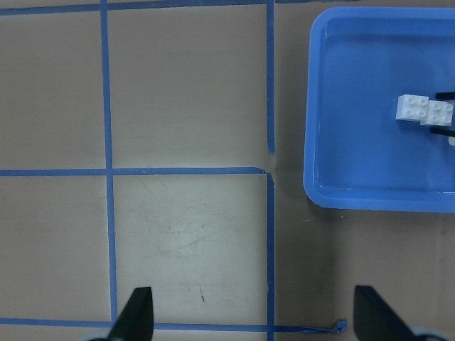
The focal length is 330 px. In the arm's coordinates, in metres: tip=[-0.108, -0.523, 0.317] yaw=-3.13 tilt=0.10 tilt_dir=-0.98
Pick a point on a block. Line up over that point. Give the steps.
Block: pixel (413, 106)
Going straight down, the gripper lands at: (251, 204)
Gap right in the image ≈ 0.218 m
Gap up in the image ≈ 0.132 m
Image right, in the arm's axes = (cos(yaw), sin(yaw)) = (cos(-3.13), sin(-3.13)) = (-1.000, -0.012)
Image up, in the arm's axes = (-sin(yaw), cos(yaw)) = (0.012, -1.000)
Move = gap right · image right + gap up · image up = 0.218 · (-1.000, -0.012) + 0.132 · (0.012, -1.000) = (-0.216, -0.135) m
New position = tip + move = (-0.108, -0.523) + (-0.216, -0.135) = (-0.324, -0.658) m
Distance to move = √((-0.216)² + (-0.135)²) = 0.255 m
Lined up before the move (within 0.02 m)? 0.255 ≥ 0.02, so no
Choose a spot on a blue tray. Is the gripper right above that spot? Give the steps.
Blue tray: pixel (370, 161)
Going straight down, the gripper lands at: (251, 204)
Gap right in the image ≈ 0.170 m
Gap up in the image ≈ 0.059 m
Image right, in the arm's axes = (cos(yaw), sin(yaw)) = (cos(-3.13), sin(-3.13)) = (-1.000, -0.012)
Image up, in the arm's axes = (-sin(yaw), cos(yaw)) = (0.012, -1.000)
Move = gap right · image right + gap up · image up = 0.170 · (-1.000, -0.012) + 0.059 · (0.012, -1.000) = (-0.169, -0.061) m
New position = tip + move = (-0.108, -0.523) + (-0.169, -0.061) = (-0.277, -0.584) m
Distance to move = √((-0.169)² + (-0.061)²) = 0.180 m
Lined up (within 0.02 m)? 0.180 ≥ 0.02, so no
